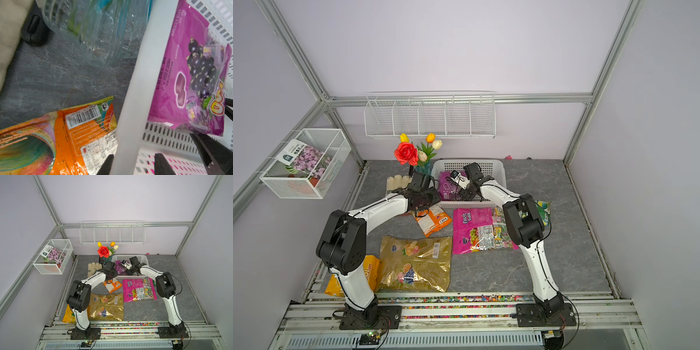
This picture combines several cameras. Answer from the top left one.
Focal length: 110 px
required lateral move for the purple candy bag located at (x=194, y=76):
Right
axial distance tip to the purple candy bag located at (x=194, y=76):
6.9 centimetres
